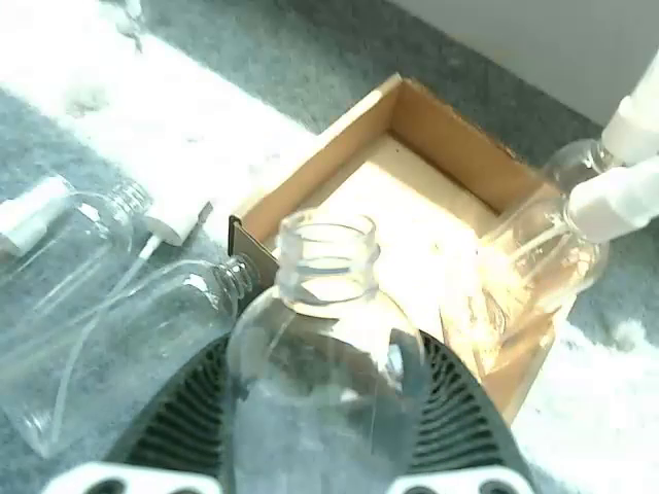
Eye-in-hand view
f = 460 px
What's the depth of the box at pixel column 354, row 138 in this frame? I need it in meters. 0.278
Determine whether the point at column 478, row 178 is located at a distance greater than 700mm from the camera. No.
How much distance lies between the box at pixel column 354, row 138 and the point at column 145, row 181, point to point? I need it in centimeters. 12.2
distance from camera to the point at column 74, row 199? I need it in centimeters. 24.6
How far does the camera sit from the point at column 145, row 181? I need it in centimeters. 26.2
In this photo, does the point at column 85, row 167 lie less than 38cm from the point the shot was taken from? Yes.
